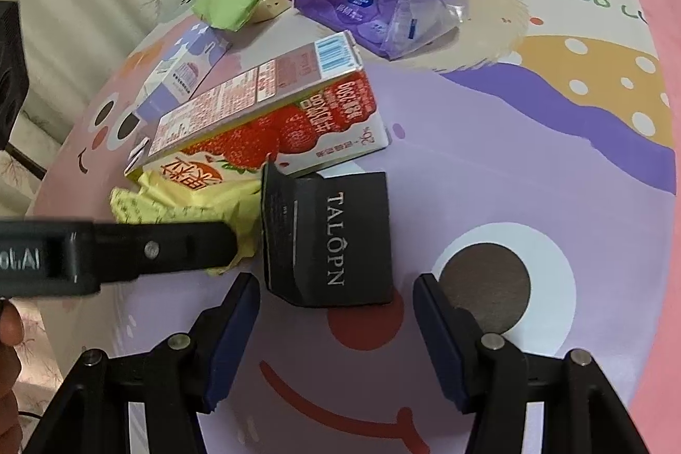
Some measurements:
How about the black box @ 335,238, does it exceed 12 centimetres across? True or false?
false
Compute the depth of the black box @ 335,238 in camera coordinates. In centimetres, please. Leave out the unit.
13.8
